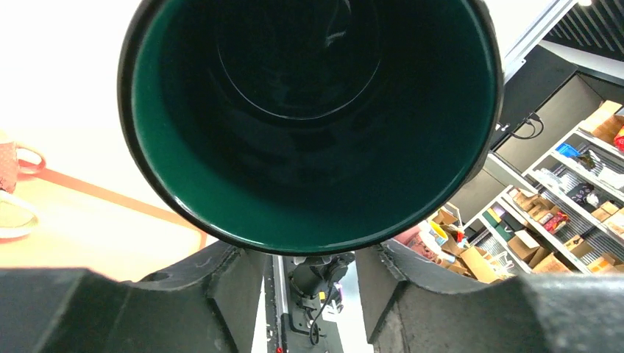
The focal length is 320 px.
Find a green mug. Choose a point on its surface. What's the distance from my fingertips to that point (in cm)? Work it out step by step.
Where the fingertips would meet: pixel (308, 219), depth ≈ 14.9 cm
Green mug: pixel (308, 108), depth ≈ 13.7 cm
Ahead = object depth − fingertip depth = 13.7 − 14.9 = -1.2 cm
Right of the fingertips ≈ 0.0 cm
Down from the fingertips ≈ -5.0 cm
Total distance = √(ahead² + right² + down²) = √((-1.2)² + 0.0² + (-5.0)²) = 5.1 cm
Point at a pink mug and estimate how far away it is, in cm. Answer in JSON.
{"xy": [14, 165], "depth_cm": 38.9}
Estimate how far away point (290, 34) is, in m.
0.122
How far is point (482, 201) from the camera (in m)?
4.210
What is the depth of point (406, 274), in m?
0.076
